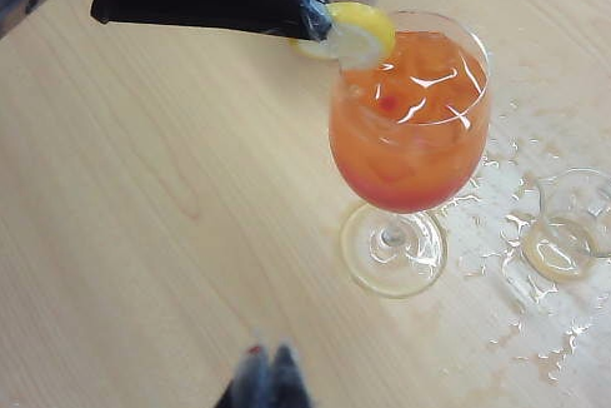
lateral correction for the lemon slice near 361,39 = right
